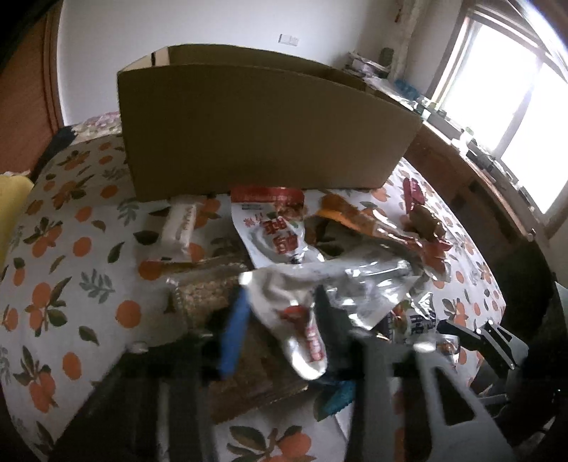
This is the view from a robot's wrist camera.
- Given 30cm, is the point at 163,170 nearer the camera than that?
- yes
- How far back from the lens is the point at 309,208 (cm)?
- 23.5cm
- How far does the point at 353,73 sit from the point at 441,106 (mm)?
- 860mm
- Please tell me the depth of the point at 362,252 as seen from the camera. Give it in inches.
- 7.5in
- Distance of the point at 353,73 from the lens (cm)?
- 152.5cm
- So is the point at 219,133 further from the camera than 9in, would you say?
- no
